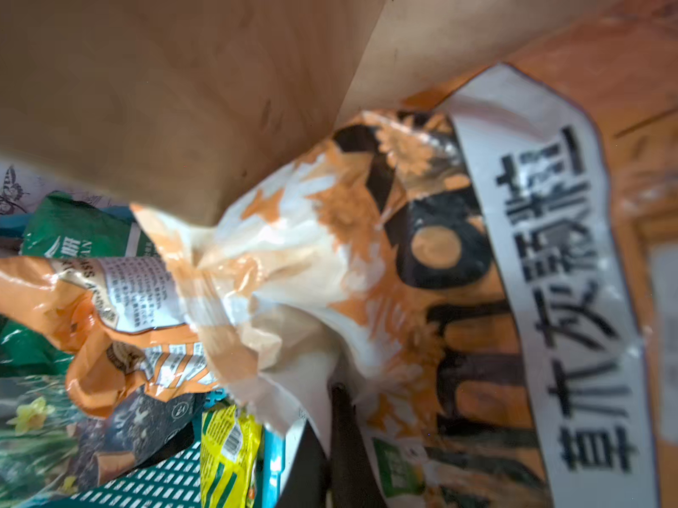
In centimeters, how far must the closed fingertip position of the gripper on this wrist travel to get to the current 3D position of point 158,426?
27.0

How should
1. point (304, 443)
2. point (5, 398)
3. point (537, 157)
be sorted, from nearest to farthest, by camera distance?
point (537, 157), point (304, 443), point (5, 398)

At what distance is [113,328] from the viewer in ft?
0.54

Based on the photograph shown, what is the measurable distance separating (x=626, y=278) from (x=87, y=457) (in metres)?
0.36

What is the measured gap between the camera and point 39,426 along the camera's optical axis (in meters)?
0.22

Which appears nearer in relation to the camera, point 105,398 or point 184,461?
point 105,398

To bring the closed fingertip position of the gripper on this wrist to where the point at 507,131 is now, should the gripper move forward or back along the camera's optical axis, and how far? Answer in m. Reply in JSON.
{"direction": "back", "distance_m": 0.044}

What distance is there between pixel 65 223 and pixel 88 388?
127 millimetres

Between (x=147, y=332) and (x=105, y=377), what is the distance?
0.137 ft

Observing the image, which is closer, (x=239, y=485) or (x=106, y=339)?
(x=106, y=339)

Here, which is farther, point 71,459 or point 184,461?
point 184,461

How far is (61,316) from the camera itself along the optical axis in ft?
0.52

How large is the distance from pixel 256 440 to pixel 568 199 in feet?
0.77

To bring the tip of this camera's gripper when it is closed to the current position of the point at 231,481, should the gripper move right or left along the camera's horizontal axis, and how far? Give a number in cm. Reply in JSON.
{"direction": "left", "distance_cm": 8.2}

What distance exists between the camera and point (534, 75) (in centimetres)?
5.3

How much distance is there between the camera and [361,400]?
79 mm

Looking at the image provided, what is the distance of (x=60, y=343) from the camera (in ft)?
0.55

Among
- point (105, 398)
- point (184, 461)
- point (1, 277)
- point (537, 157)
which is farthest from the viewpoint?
point (184, 461)

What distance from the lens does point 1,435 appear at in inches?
8.18

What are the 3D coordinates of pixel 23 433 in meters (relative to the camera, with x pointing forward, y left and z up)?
(0.214, 0.242, -0.128)

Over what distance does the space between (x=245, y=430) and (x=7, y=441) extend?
176 mm

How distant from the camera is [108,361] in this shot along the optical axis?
0.18 metres

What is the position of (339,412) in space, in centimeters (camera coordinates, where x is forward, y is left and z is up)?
(7.7, 0.0, -4.0)

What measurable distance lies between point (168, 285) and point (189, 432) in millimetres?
229

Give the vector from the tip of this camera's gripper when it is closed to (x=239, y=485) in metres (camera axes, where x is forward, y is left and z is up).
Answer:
(0.119, 0.073, -0.113)

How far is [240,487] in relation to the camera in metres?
0.21

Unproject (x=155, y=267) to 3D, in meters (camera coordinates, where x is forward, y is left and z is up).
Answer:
(0.177, 0.116, -0.008)
